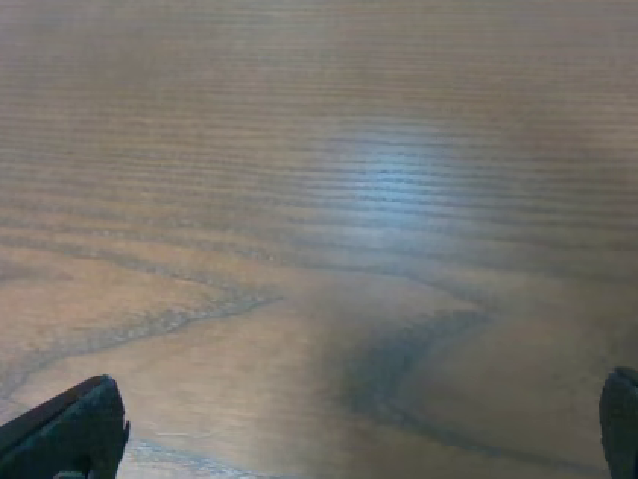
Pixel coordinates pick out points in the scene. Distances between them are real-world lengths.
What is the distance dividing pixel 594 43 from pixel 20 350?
0.959 ft

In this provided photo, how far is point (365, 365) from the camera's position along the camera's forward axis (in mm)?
180

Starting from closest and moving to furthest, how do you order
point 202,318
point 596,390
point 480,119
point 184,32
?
point 596,390 < point 202,318 < point 480,119 < point 184,32

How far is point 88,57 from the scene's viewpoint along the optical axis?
0.266 m

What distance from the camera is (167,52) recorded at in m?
0.262

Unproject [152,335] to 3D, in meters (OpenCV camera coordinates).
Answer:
(-0.063, 0.037, 0.194)

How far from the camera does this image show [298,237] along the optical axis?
20.5 centimetres

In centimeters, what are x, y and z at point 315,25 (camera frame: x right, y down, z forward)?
(-0.2, -11.4, 26.0)

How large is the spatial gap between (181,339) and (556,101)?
19.6 cm

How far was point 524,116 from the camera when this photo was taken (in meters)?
0.220

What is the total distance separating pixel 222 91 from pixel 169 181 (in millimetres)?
55

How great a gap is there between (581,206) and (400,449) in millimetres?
122

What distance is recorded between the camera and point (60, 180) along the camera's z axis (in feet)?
0.760

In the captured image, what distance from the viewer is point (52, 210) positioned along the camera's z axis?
0.225 m

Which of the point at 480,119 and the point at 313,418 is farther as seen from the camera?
the point at 480,119

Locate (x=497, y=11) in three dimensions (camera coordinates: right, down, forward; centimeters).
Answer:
(9.5, -12.1, 25.2)

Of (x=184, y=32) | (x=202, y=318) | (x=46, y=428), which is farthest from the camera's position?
(x=184, y=32)

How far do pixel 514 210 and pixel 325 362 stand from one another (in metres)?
0.099

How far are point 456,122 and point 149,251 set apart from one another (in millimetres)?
147

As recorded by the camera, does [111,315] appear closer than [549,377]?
No

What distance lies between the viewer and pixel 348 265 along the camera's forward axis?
0.198 m

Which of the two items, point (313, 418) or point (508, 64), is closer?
point (313, 418)

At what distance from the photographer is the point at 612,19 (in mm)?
242
